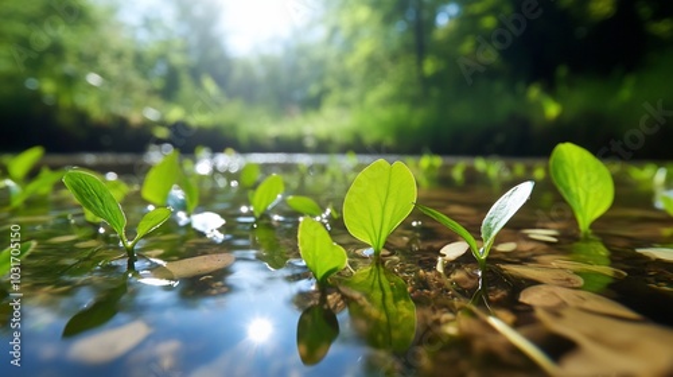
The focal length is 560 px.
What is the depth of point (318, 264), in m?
0.167
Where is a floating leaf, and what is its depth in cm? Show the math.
Pixel: (574, 300)
Endpoints: (521, 292), (641, 317)
Span in the image = √((641 - 521)² + (317 - 292)²) = 123 px
True span ≈ 3.3 cm
Depth = focal length · true span / span in the image = 560 · 3.3 / 123 = 15.0 cm
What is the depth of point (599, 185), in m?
0.231
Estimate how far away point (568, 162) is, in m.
0.230
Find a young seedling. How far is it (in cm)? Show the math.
Pixel: (487, 221)
Endpoints: (458, 234), (532, 190)
Span in the image = √((532 - 458)² + (234 - 190)²) = 86 px
True span ≈ 2.7 cm
Depth = focal length · true span / span in the image = 560 · 2.7 / 86 = 17.6 cm
